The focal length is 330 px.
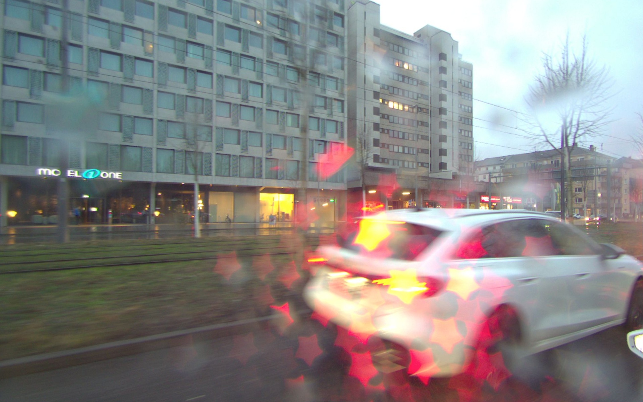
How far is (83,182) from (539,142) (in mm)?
36884

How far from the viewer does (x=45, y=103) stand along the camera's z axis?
28.8 meters

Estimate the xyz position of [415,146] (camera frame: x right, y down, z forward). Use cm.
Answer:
(1897, -1140, 6827)

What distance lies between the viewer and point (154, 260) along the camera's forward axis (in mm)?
7747

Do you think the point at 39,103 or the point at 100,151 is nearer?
the point at 39,103

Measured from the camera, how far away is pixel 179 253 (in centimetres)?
867

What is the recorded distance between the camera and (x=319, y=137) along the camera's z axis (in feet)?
141

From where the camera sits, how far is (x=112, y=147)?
31235mm

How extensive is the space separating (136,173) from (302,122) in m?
31.8

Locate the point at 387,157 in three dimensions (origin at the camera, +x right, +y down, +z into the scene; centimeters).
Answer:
(1241, -857, 6450)

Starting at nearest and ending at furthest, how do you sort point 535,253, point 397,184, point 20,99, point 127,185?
point 535,253, point 20,99, point 127,185, point 397,184

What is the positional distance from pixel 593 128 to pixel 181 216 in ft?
111

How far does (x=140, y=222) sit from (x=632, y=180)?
6463 cm

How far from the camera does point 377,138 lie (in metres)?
63.3

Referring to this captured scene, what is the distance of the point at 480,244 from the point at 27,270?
8126mm

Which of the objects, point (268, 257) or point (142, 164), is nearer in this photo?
point (268, 257)

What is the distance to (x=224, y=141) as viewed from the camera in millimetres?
36584

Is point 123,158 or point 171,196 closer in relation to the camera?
point 123,158

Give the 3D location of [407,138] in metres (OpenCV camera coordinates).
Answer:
(16.92, -12.62, 66.99)

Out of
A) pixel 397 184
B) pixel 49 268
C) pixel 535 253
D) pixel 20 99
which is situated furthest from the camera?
pixel 397 184

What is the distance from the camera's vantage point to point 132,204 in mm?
33911

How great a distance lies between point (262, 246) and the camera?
401 inches

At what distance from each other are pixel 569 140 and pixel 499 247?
10.6 meters
